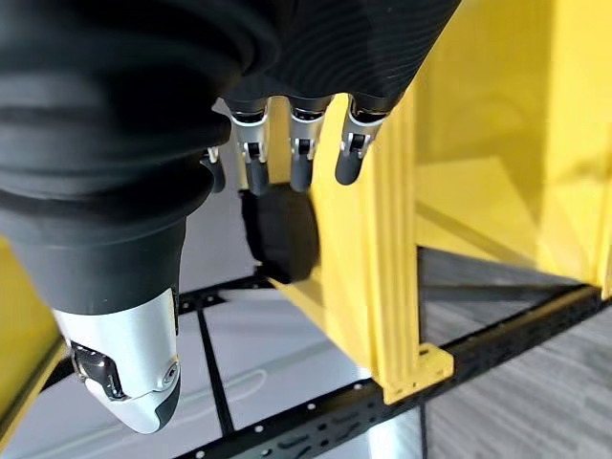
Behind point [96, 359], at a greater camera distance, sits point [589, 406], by 67 centimeters.
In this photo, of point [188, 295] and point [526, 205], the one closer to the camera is point [526, 205].
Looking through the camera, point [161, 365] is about 8 centimeters away.
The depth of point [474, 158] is 59 centimeters.
